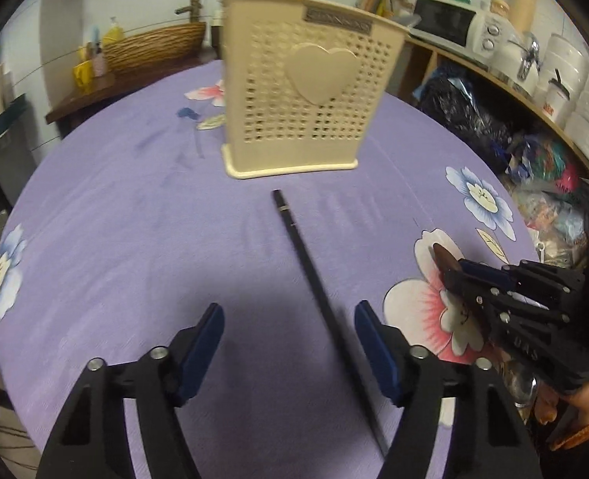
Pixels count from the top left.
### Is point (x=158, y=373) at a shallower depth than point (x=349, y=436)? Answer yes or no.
yes

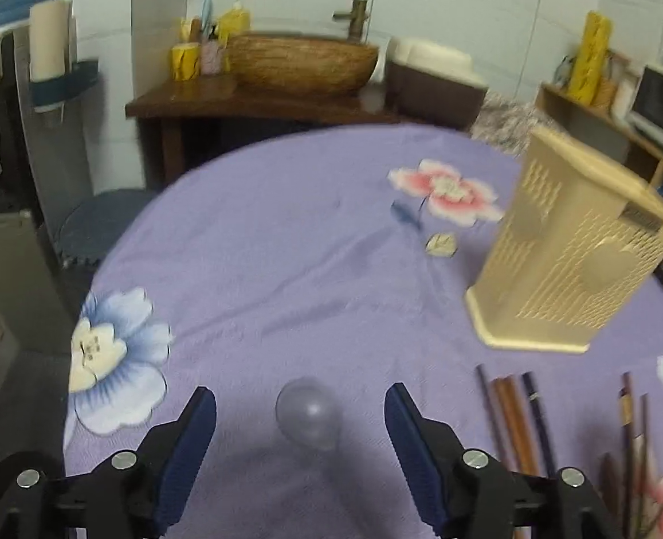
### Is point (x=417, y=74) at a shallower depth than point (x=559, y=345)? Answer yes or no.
no

